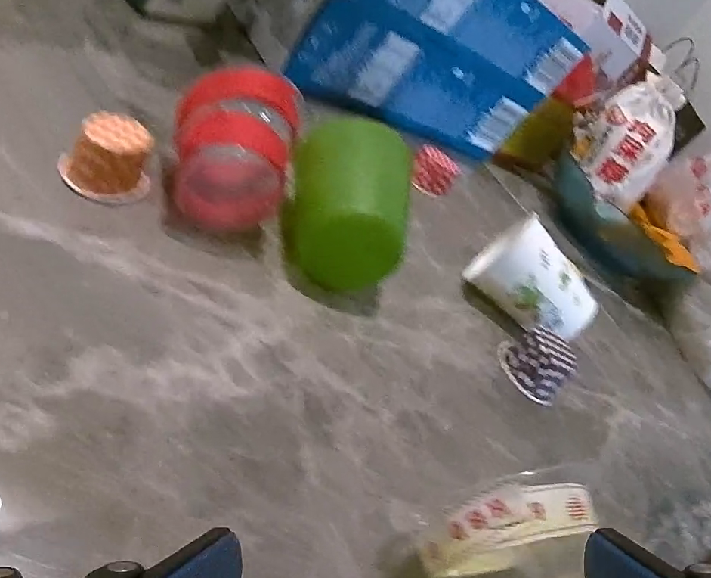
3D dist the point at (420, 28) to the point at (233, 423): 43 cm
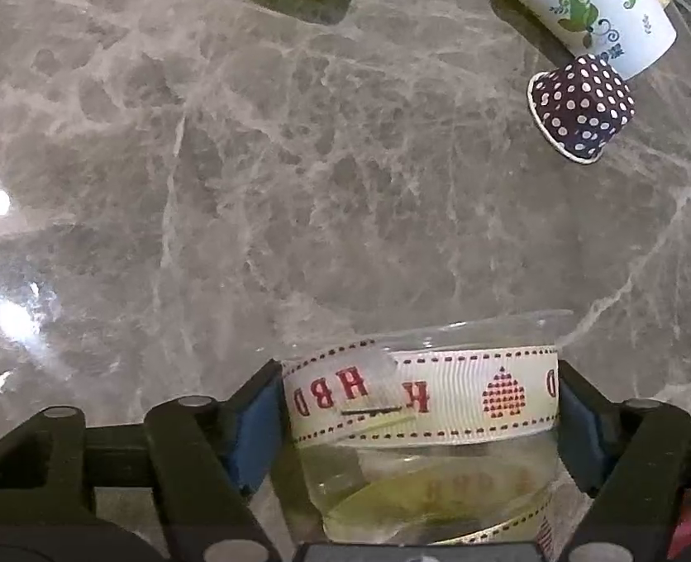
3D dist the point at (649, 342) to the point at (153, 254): 21 cm
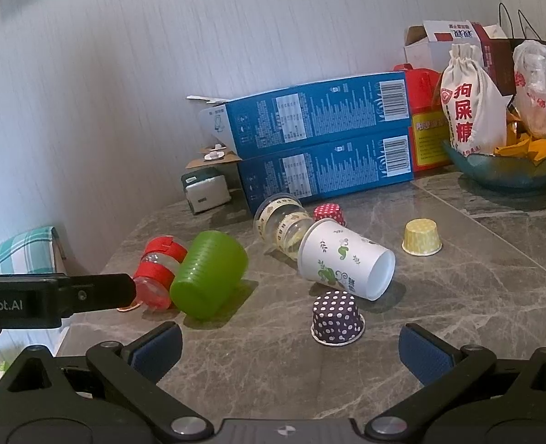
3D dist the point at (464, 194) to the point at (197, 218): 50 cm
